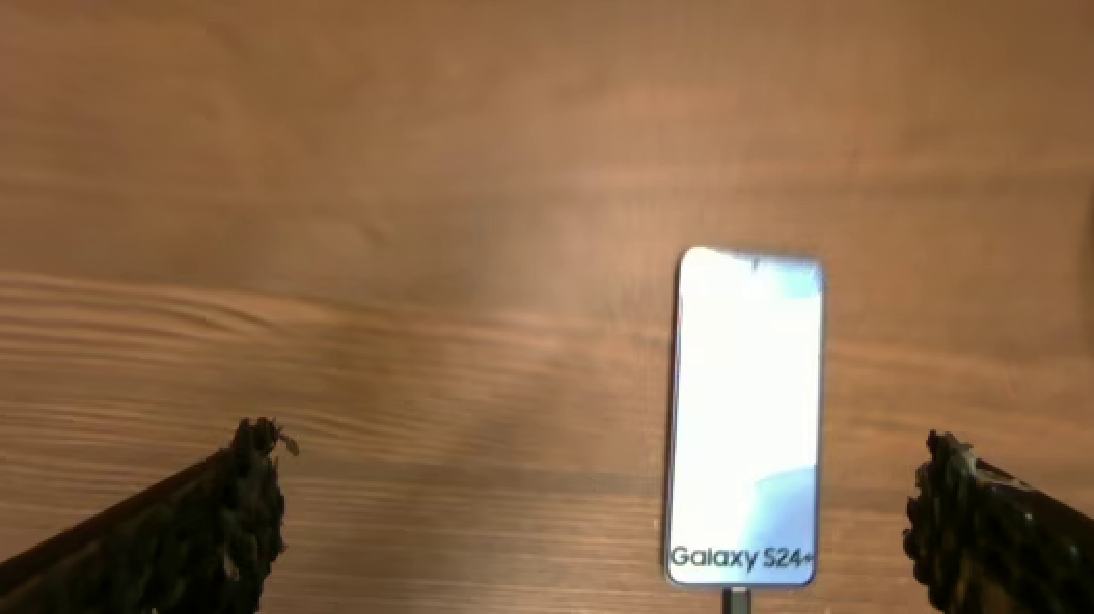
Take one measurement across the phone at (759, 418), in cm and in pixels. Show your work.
Actual size ~ 7.7 cm
Edge pixels: (674, 415), (821, 421)
Size in the image = sqrt((821 - 674)**2 + (421 - 415)**2) = 147 px
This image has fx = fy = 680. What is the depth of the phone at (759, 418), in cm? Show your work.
Depth = focal length * actual size / size in the image = 680 * 7.7 / 147 = 35.6 cm
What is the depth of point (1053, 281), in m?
0.38
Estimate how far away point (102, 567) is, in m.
0.06
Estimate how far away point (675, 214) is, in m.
0.35
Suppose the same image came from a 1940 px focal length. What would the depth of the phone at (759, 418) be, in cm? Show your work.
Depth = focal length * actual size / size in the image = 1940 * 7.7 / 147 = 101.6 cm
